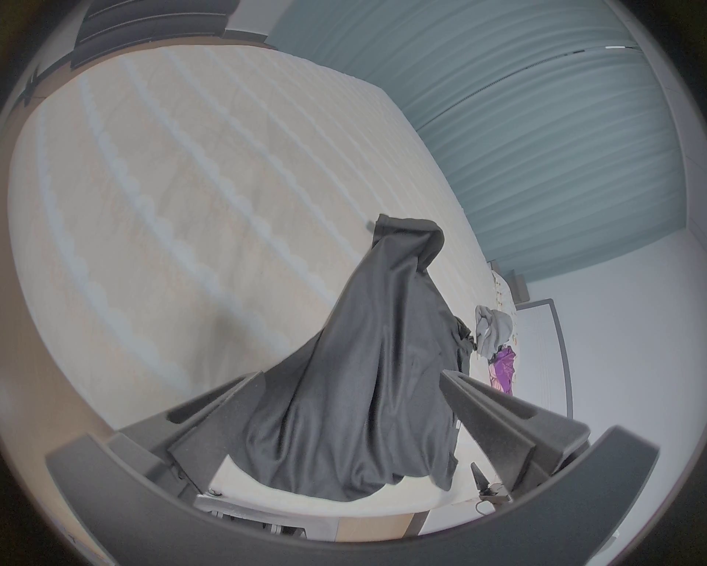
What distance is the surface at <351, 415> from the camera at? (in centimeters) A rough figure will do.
19

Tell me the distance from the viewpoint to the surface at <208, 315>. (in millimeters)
132

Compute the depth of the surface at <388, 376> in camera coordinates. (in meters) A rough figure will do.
0.24

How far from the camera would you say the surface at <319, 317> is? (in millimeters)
203

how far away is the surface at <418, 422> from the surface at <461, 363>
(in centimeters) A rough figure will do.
22

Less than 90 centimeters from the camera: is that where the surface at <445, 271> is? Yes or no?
Yes

